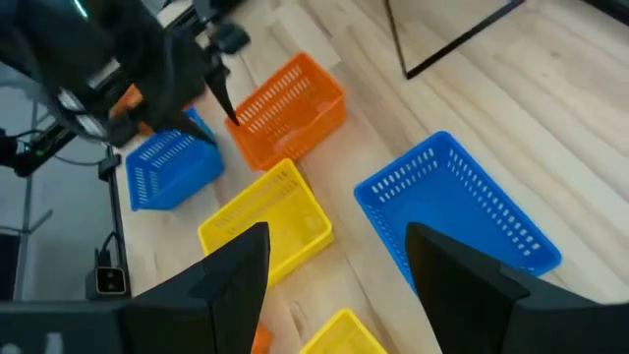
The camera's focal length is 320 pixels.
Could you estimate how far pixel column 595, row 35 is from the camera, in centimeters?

It's about 34.8 centimeters away.

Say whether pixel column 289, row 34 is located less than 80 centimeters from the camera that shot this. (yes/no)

Yes.

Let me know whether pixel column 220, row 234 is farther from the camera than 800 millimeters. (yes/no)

No.

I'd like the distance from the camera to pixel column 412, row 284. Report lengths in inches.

11.2 inches from the camera.

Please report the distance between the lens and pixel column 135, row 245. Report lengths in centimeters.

Pixel column 135, row 245 sits about 53.2 centimeters away.

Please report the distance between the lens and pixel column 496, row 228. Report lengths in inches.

I'd say 12.6 inches.

